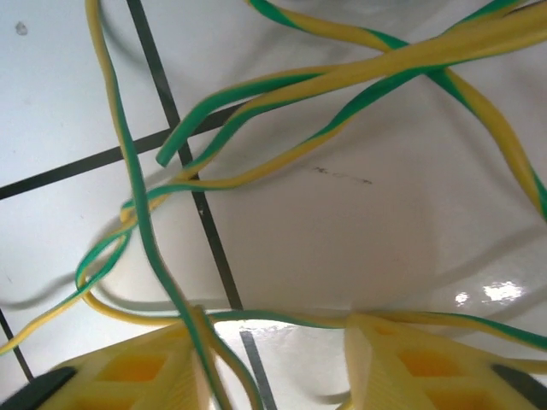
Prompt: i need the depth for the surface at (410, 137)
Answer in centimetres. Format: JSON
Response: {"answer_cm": 7.9}

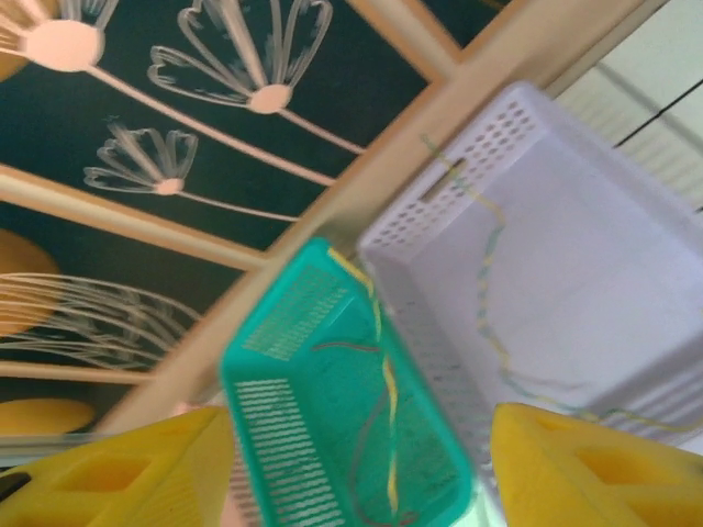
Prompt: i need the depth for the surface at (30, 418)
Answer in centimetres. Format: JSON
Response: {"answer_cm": 76.2}

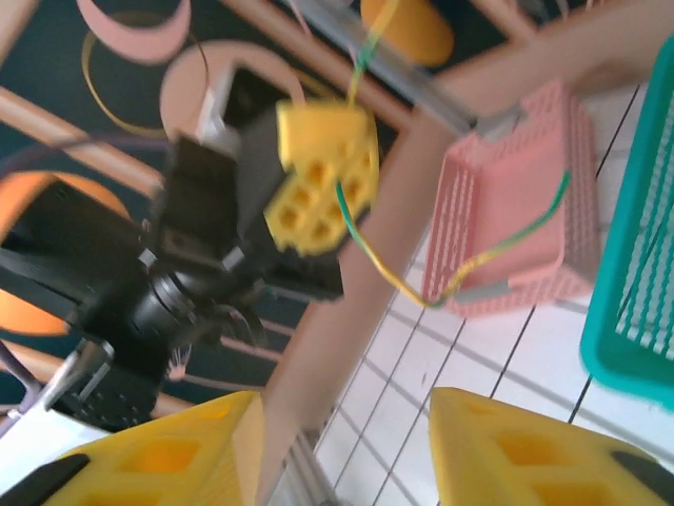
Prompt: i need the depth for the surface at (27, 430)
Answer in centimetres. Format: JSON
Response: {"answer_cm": 28.5}

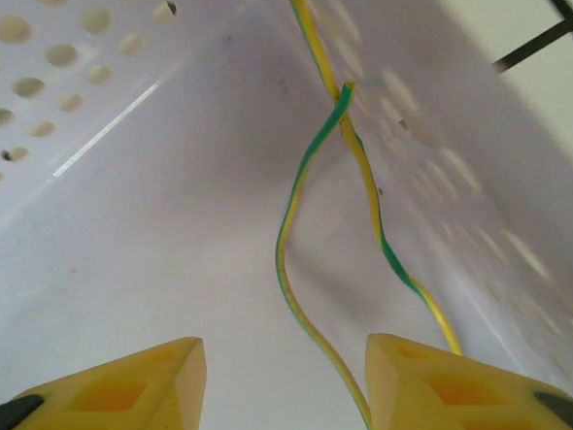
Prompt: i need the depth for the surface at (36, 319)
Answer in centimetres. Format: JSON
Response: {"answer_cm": 15.6}

